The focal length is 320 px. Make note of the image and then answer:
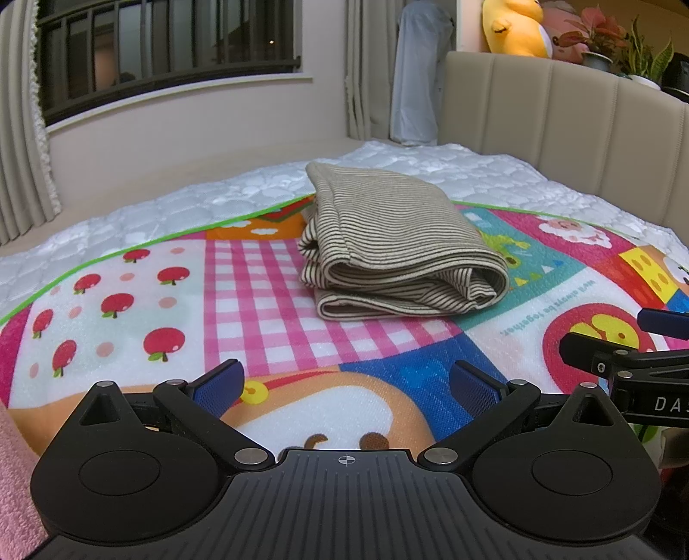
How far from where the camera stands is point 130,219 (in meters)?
0.422

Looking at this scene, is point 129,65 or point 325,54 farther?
point 325,54

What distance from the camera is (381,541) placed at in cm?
4.0

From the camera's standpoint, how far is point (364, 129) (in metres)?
1.526

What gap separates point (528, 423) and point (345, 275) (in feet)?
0.529

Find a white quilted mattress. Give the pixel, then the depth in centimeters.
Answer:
(150, 211), 44.2 centimeters

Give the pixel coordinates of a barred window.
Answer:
(163, 47)

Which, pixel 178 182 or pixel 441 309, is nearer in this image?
pixel 441 309

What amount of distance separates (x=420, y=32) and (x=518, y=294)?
153.1 centimetres

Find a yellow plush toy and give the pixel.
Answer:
(512, 26)

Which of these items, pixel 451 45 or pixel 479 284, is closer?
pixel 479 284

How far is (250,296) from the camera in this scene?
24.4cm

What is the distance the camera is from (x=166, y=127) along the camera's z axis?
3.537 ft

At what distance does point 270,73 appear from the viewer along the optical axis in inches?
48.90

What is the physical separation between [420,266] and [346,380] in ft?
0.311

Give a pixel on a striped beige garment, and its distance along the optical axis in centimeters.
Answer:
(396, 245), 23.3 centimeters

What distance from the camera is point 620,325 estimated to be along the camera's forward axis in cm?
20.1

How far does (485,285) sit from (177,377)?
0.747 feet

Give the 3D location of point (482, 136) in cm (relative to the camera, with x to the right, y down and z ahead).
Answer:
(38.6, -41.7, 77.9)

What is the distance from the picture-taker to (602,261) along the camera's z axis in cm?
28.4

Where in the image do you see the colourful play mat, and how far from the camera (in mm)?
(241, 293), 245 mm

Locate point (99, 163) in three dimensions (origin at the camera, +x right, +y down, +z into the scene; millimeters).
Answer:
(-1006, -498, 968)

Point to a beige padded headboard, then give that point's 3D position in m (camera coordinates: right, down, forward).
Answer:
(560, 125), at (0.521, -0.388, 0.585)
